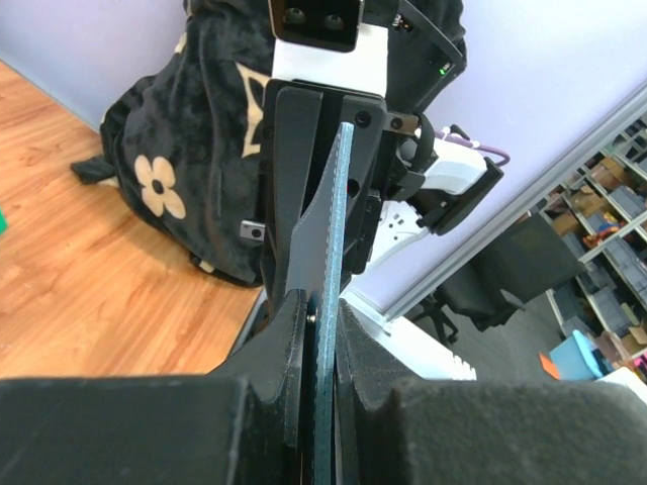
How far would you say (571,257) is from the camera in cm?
242.0

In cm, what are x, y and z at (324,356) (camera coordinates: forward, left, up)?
(10.1, 0.0, -2.6)

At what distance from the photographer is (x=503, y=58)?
28.50 inches

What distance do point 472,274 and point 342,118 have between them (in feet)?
8.763

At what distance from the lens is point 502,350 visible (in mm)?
3435

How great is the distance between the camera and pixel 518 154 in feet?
2.618

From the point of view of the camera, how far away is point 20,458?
30mm

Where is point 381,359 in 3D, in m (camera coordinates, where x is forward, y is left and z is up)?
(0.088, -0.012, -0.024)

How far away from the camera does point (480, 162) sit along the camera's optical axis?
52.9cm

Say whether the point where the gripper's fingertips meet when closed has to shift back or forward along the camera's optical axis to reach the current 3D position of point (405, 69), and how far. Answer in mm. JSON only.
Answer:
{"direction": "forward", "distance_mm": 122}

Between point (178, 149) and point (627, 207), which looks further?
point (627, 207)

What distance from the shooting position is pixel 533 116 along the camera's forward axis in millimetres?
762

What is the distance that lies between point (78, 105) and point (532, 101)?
86.4cm

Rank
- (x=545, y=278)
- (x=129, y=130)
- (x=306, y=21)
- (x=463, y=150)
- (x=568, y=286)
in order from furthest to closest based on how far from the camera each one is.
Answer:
(x=568, y=286) > (x=545, y=278) > (x=129, y=130) > (x=463, y=150) > (x=306, y=21)

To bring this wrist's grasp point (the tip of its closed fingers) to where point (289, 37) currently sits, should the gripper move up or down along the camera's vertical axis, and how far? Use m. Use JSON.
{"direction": "up", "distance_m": 0.118}

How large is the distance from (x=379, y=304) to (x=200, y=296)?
44.7 centimetres

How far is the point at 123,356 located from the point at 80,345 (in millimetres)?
54

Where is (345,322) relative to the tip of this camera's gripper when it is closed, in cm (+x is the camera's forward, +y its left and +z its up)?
(-3.8, -0.6, 0.0)

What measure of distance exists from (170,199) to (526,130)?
0.624 m

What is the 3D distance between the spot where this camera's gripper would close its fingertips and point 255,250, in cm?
62.8

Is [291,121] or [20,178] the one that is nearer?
[291,121]

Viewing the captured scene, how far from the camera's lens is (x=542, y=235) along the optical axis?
262.6cm

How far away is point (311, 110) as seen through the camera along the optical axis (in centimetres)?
20.3

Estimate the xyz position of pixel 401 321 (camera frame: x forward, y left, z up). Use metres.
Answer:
(1.050, -0.189, -0.191)

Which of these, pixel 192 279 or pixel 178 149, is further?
pixel 192 279

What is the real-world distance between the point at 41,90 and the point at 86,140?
0.139 meters

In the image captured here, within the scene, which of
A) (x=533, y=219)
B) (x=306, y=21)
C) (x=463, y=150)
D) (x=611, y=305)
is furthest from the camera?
(x=611, y=305)
